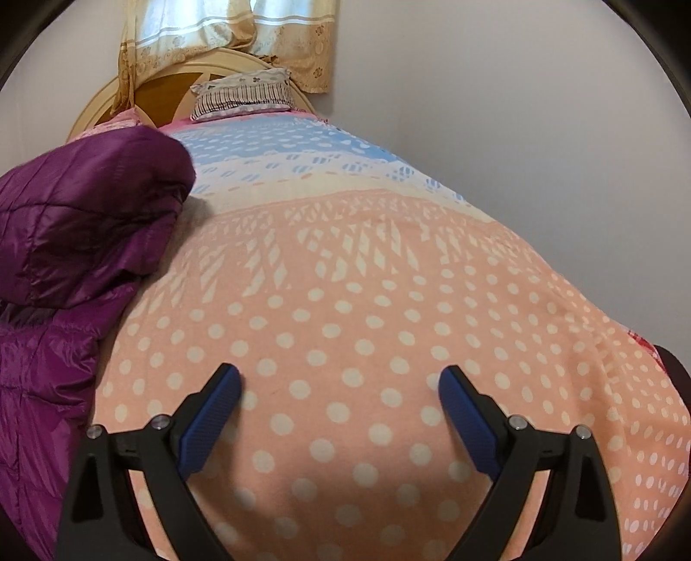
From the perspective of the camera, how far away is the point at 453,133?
108.4 cm

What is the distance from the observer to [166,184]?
17.8 centimetres

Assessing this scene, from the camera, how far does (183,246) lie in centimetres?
19.3

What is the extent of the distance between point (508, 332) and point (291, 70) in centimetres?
172.7

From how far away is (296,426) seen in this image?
101mm

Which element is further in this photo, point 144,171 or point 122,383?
point 144,171

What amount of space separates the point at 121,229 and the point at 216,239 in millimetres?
83

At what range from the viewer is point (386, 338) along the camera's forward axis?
0.450 feet

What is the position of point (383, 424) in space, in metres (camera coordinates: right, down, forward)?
(0.020, 0.056, 0.103)

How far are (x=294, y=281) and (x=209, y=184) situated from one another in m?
0.239

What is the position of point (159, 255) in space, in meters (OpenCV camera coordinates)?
(-0.137, -0.030, 0.169)

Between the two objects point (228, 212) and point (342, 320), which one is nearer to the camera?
point (342, 320)

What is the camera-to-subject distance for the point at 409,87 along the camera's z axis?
1.250 metres

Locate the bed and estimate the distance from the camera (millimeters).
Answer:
(367,281), 167 millimeters

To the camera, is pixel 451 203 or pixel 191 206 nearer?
pixel 191 206

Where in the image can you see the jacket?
(82,241)

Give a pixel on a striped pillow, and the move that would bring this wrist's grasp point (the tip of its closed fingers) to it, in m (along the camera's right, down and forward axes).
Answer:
[242, 95], offset (-0.483, -1.052, 0.873)

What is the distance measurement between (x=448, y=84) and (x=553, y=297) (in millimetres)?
1406

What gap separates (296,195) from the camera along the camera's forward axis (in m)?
0.263

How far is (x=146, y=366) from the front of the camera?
0.364 feet
